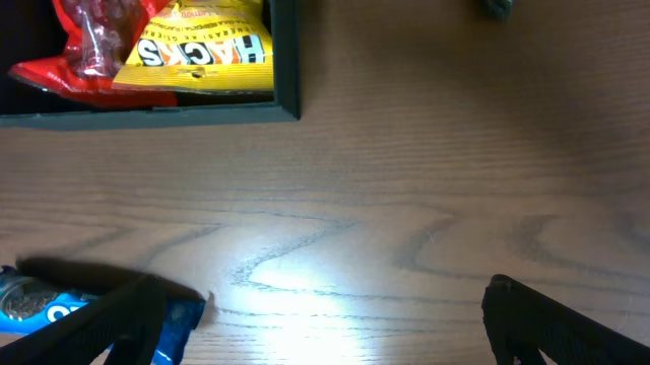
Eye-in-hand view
- Tell which is farther away: the surface at (x=557, y=159) or the surface at (x=128, y=342).
A) the surface at (x=557, y=159)
B) the surface at (x=128, y=342)
- A)
- The surface at (x=330, y=130) is how far from the surface at (x=557, y=159)?
A) 0.271 m
B) 0.182 m
- B)
- Say the depth of the surface at (x=448, y=217).
A) 0.268 m
B) 0.522 m
C) 0.138 m
D) 0.071 m
- A)
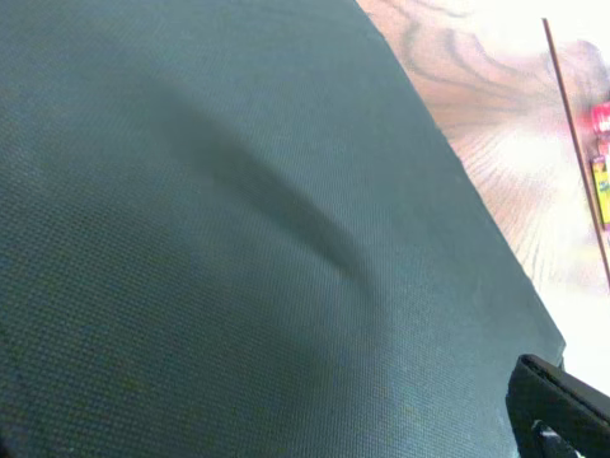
- Tell which is farther away: the surface at (x=367, y=68) or the surface at (x=145, y=23).
A) the surface at (x=145, y=23)
B) the surface at (x=367, y=68)
- B)
- The surface at (x=134, y=395) is how far from the surface at (x=145, y=23)?
A) 0.871 m
B) 0.237 m
C) 0.454 m
D) 0.124 m
- D)
- Say the depth of the surface at (x=573, y=424).
A) 0.032 m
B) 0.069 m
- B)
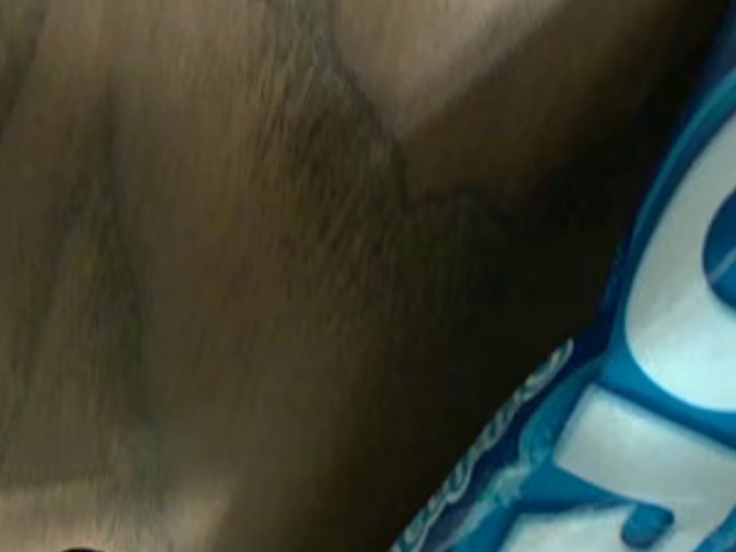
- Tell which is farther away: the surface at (x=427, y=151) or the surface at (x=675, y=469).
A) the surface at (x=427, y=151)
B) the surface at (x=675, y=469)
- A)
- The surface at (x=535, y=550) is how far from the surface at (x=621, y=262)?
A) 0.106 m
B) 0.028 m
C) 0.054 m
- B)
- Say the depth of the surface at (x=525, y=109).
A) 0.093 m
B) 0.180 m
- A)
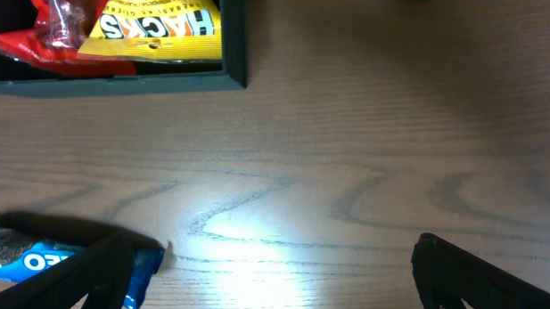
- The surface at (x=135, y=93) is how far from the surface at (x=4, y=191)?
A) 0.565 m
B) 0.317 m
C) 0.178 m
- C)
- Say the depth of the surface at (x=284, y=258).
A) 0.162 m
B) 0.280 m
- B)
